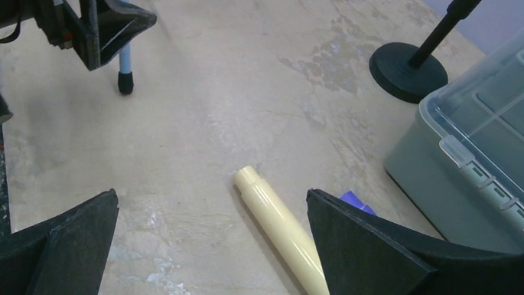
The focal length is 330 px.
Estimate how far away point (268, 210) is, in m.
0.32
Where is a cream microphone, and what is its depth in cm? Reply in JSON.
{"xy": [281, 224], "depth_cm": 31.2}
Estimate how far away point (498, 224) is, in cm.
27.1
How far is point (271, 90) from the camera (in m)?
0.44
